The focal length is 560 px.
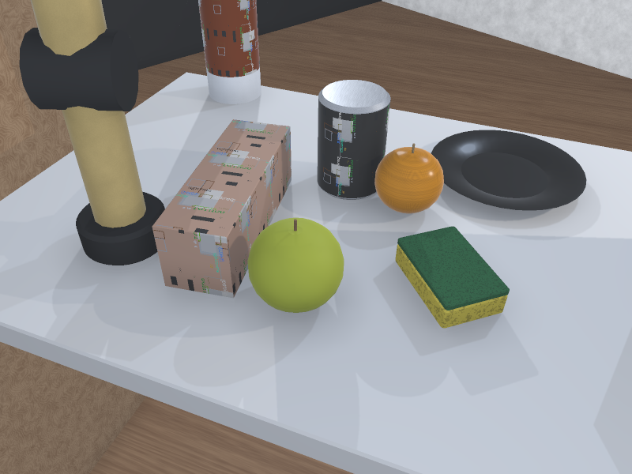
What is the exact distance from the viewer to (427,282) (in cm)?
47.3

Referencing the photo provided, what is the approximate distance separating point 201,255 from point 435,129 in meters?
0.404

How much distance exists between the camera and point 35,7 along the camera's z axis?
39.8 centimetres

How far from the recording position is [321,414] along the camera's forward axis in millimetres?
402

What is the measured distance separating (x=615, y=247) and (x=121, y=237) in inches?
18.75

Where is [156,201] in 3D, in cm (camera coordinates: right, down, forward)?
(-15.7, -3.5, 54.6)

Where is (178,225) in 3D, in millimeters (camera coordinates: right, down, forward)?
(-113, -9, 460)

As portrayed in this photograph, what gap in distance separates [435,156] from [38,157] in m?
0.682

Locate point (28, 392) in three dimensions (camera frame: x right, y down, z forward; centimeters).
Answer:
(-55.0, 29.6, 106.3)

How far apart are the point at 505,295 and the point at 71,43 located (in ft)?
1.292

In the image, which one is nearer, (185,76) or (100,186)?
(100,186)

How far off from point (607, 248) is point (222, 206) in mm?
378

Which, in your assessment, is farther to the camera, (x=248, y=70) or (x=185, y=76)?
(x=185, y=76)

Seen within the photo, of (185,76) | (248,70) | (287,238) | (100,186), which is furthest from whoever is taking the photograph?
(185,76)

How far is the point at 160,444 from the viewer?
138.7cm

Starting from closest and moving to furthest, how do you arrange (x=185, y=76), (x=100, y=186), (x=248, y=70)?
(x=100, y=186) < (x=248, y=70) < (x=185, y=76)

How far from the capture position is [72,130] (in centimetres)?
45.5

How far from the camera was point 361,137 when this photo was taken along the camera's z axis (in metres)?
0.559

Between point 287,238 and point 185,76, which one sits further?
point 185,76

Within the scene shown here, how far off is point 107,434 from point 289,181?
1.030 m

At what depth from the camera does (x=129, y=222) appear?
516 millimetres

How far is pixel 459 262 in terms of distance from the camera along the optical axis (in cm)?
48.9

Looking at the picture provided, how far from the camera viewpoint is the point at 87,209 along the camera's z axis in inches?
21.02
